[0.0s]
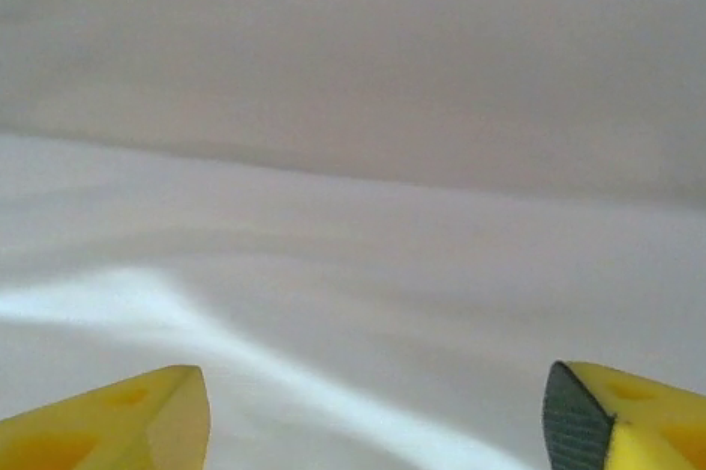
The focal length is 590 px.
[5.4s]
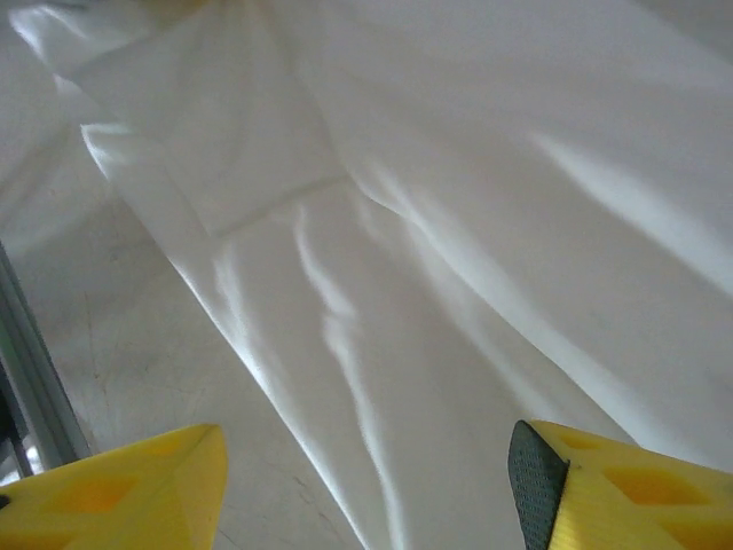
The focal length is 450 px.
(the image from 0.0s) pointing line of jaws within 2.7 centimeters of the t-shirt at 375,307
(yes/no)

no

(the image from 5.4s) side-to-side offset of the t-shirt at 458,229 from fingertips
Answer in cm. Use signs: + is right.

+4

